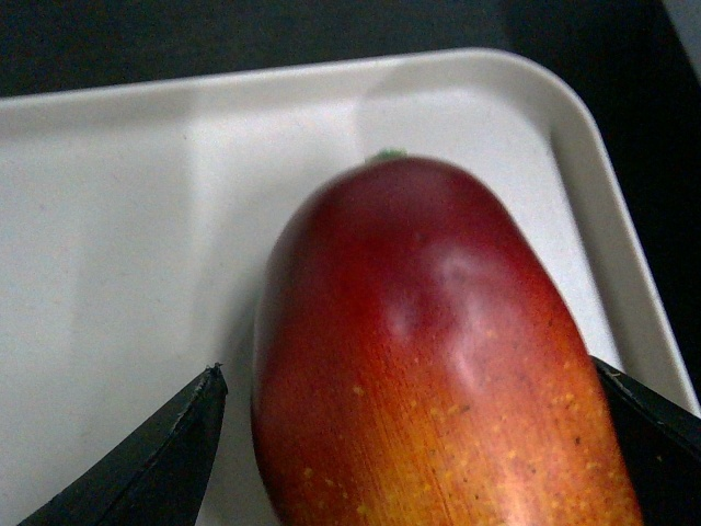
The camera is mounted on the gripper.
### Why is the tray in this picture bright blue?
The tray isn't blue; it is white or off-white.

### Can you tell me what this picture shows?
A close-up of a shiny, speckled fruit-like object, dark red fading to orange, over a pale tray with black gripper fingers on either side.

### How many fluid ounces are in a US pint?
16 fluid ounces

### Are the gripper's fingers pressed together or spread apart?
They are spread apart, with the reddish object between them.

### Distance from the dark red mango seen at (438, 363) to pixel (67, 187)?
The segment joining pixel (67, 187) and the dark red mango seen at (438, 363) has a length of 12.1 cm.

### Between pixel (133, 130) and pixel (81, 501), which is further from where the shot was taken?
Of pixel (81, 501) and pixel (133, 130), the more distant from the viewpoint is pixel (133, 130).

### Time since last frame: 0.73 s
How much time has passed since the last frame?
0.73 s

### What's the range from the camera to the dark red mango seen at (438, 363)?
The dark red mango seen at (438, 363) lies at roughly 6.5 cm from the camera.

